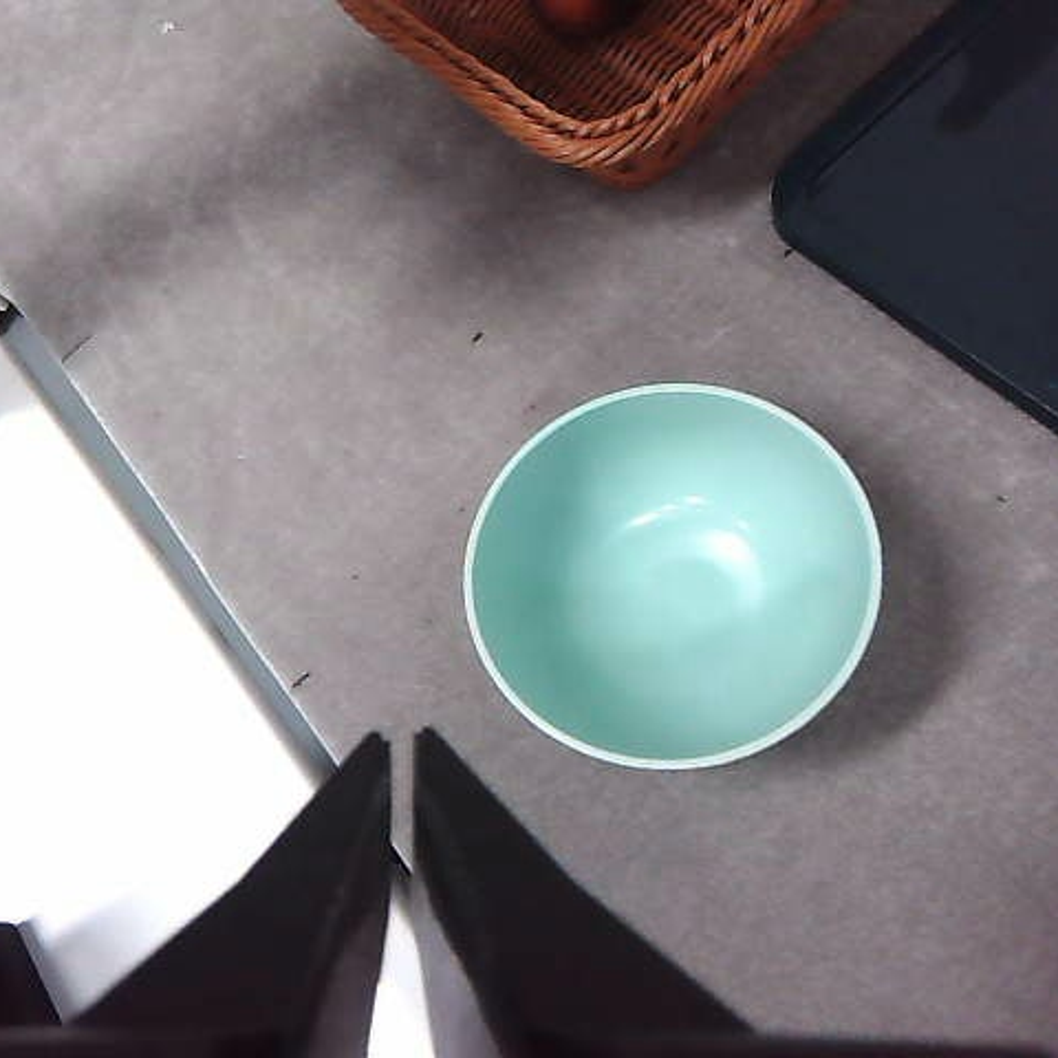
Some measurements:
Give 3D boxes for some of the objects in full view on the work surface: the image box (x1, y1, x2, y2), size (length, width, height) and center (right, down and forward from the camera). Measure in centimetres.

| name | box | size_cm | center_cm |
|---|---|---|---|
| mint green bowl | [465, 384, 882, 769] | [11.6, 11.4, 5.7] | [4.4, 1.9, 32.7] |

